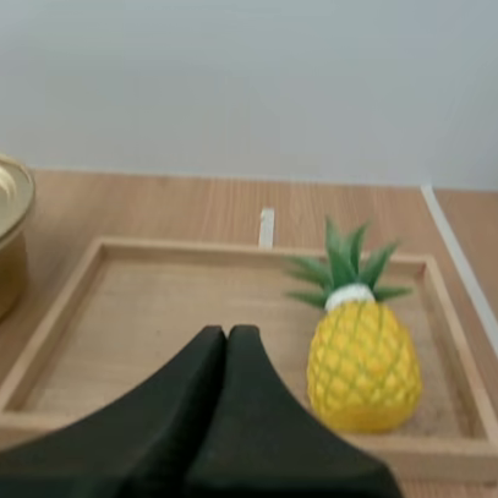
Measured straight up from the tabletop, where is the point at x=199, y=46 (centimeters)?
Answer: About 13.3 cm
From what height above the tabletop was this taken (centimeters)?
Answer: About 24.1 cm
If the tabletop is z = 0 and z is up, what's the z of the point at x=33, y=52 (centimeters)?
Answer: About 12.1 cm
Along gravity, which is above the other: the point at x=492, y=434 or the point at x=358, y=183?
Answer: The point at x=492, y=434
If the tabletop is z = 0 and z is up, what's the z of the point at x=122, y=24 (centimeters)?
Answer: About 14.8 cm
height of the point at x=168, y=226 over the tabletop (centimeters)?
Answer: About 0.0 cm
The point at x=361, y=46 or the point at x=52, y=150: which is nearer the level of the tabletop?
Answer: The point at x=52, y=150
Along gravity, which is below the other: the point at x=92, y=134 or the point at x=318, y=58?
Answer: The point at x=92, y=134
